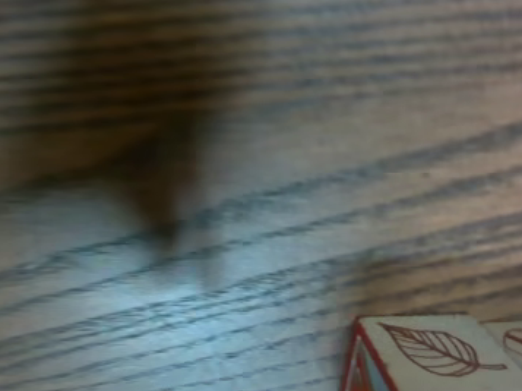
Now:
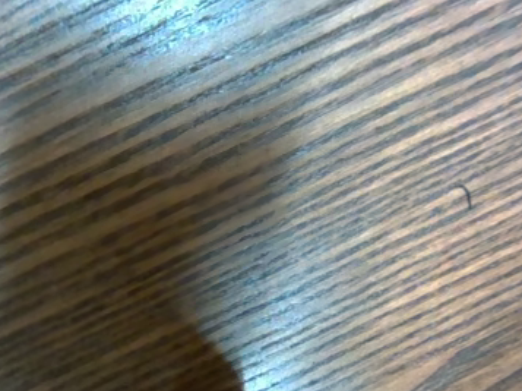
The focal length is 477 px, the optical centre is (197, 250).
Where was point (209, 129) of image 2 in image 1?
out of view
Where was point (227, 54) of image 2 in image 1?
out of view
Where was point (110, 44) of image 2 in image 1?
out of view
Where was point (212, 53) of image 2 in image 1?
out of view
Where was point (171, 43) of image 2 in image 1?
out of view
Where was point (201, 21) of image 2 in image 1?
out of view
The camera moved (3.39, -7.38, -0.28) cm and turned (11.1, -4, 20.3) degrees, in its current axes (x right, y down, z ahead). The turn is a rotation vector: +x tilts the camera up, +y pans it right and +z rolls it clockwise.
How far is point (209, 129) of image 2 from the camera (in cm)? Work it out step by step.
Match in image 1: out of view, so can't triangulate
Estimated depth ~ 8.2 cm
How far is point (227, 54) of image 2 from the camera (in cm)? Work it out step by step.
Match in image 1: out of view, so can't triangulate
Estimated depth ~ 7.9 cm
